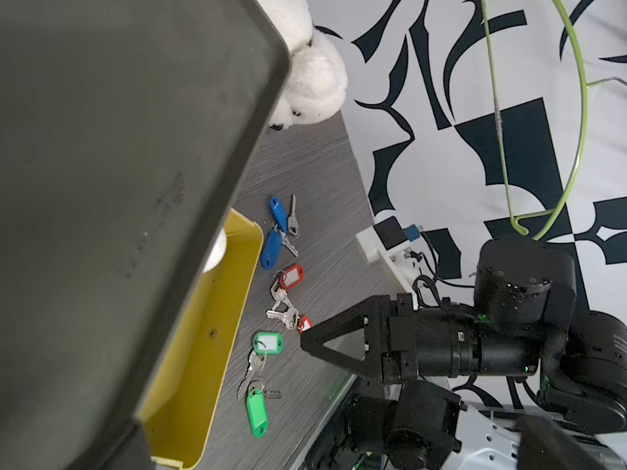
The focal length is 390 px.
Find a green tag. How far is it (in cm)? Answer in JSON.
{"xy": [255, 399], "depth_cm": 42.6}
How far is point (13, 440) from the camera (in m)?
0.097
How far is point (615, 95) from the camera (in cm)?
54.2
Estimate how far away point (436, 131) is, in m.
0.686
